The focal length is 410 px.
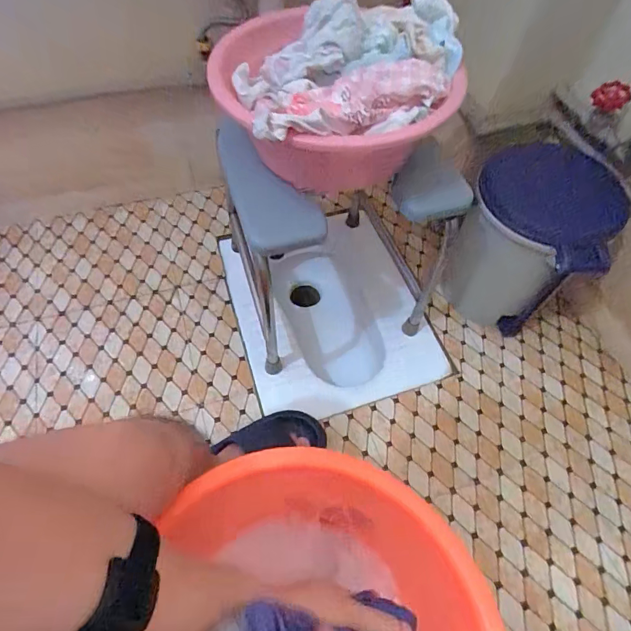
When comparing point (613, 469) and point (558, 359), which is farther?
point (558, 359)

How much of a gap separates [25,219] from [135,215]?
252mm

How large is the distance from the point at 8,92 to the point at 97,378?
2.042 ft

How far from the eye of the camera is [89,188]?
3.381 ft

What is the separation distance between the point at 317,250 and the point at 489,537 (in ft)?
2.429

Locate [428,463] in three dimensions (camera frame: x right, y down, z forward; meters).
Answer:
(0.209, 0.273, 0.754)

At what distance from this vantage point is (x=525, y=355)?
2.865 feet

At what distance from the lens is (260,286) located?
65.1 centimetres

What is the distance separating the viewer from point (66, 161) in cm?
97.6

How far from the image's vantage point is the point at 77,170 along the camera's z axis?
39.25 inches

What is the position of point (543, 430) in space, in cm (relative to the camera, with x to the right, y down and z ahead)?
(43.8, 22.0, 78.6)

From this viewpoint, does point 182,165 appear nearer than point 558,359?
No

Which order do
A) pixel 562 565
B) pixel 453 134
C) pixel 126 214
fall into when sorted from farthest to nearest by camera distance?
pixel 126 214 > pixel 453 134 > pixel 562 565

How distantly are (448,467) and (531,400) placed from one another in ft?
0.748

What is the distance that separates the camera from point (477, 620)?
0.368 metres

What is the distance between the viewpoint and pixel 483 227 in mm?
746

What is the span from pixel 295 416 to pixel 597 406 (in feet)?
1.955

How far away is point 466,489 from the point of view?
0.731m

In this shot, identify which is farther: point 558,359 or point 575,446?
point 558,359

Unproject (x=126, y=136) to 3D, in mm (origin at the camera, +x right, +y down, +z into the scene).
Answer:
(-433, -409, 934)

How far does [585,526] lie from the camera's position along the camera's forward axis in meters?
0.699

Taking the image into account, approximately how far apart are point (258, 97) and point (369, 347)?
21.92 inches

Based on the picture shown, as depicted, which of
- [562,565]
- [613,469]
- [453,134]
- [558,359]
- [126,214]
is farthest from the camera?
[126,214]
